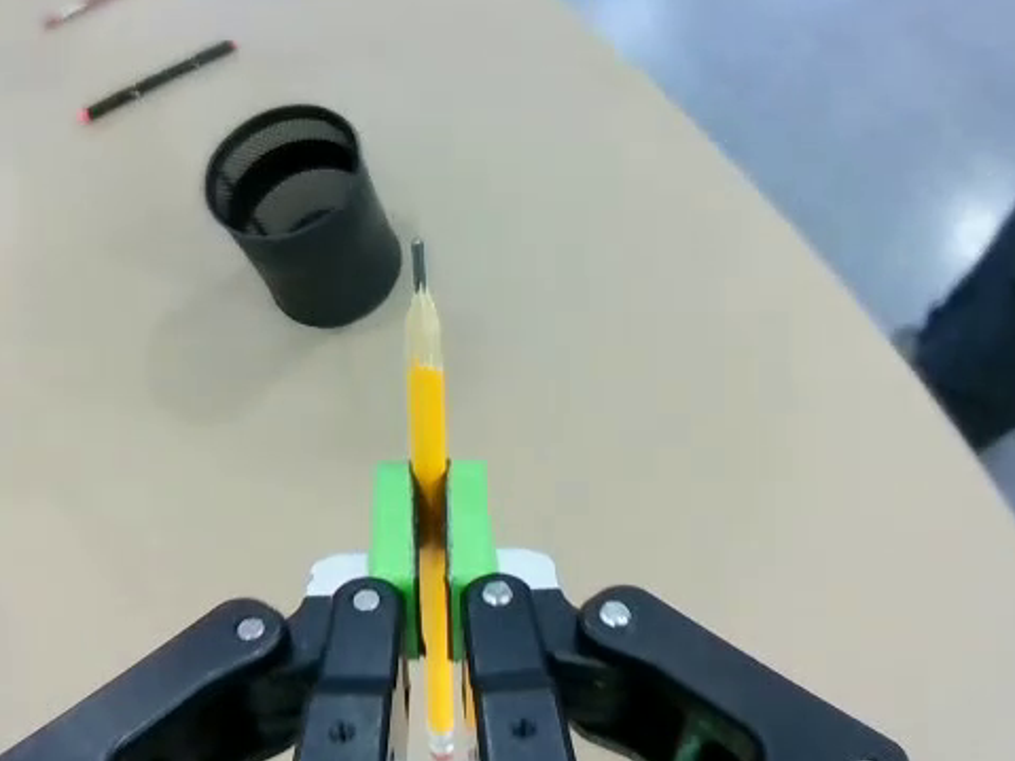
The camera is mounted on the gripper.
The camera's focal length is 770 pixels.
Q1. Would moving the pen holder seen at column 289, row 191 left or right bring it to the horizontal centre of the image?
A1. Right.

Q2. Is the pen holder seen at column 289, row 191 thinner than 3 centimeters across?
A2. Nope.

